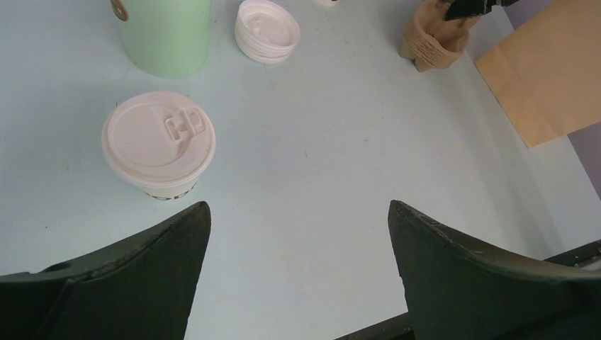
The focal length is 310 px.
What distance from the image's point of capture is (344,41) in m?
0.528

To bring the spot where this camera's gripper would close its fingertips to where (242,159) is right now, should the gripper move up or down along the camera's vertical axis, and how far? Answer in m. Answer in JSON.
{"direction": "up", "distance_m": 0.032}

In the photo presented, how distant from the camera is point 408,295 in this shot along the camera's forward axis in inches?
4.80

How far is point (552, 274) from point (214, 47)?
1.511 feet

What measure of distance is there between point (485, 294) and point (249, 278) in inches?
12.37

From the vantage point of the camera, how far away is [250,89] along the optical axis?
43.4 centimetres

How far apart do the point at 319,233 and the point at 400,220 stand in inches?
10.86

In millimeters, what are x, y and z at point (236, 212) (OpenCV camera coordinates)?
(-80, 51, 371)

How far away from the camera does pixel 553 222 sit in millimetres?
559

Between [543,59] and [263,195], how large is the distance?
54.7cm

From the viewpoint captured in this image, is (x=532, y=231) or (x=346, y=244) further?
(x=532, y=231)

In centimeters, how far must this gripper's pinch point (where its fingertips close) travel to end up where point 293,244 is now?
24.4

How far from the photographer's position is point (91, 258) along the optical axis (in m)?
0.081

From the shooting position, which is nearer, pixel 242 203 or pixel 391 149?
pixel 242 203

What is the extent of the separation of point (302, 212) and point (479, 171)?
1.135 ft

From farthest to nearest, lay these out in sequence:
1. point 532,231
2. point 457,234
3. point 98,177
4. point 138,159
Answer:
point 532,231
point 98,177
point 138,159
point 457,234

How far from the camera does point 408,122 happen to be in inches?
20.33

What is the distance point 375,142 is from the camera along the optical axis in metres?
0.478

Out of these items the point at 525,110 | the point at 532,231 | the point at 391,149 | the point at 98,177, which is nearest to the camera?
the point at 98,177

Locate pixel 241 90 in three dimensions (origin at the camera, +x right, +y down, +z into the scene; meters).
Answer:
(-0.086, -0.114, 0.428)

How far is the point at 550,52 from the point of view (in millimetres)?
521

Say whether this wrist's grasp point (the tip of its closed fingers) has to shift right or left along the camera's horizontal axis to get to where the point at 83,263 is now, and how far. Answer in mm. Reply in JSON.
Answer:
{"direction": "left", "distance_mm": 55}

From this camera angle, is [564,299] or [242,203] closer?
[564,299]

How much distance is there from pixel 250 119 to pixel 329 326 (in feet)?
0.930

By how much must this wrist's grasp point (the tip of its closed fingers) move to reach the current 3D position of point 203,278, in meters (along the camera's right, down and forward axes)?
(-0.108, 0.101, 0.186)

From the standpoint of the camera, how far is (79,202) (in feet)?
1.046

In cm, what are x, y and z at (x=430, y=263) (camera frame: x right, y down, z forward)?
(4.3, 3.1, 10.1)
